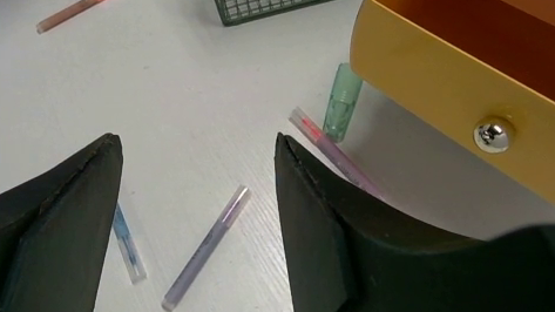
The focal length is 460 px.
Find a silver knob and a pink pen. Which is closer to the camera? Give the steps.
Silver knob: pixel (492, 135), depth ≈ 27.4 cm
Pink pen: pixel (356, 170), depth ≈ 41.5 cm
Comparison: 27.4 < 41.5
Closer: silver knob
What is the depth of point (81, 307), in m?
0.11
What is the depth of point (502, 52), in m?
0.34
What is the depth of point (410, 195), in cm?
40.0
